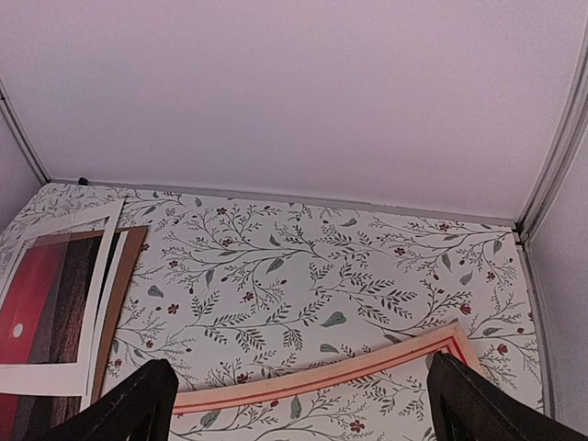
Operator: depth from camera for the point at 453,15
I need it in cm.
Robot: 28.4 cm
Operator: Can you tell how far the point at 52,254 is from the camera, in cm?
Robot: 48.2 cm
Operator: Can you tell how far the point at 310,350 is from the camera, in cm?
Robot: 34.4 cm
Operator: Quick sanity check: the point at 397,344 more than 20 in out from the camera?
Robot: nope
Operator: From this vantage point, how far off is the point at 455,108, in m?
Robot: 0.369 m
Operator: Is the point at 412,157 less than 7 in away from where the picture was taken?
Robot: nope
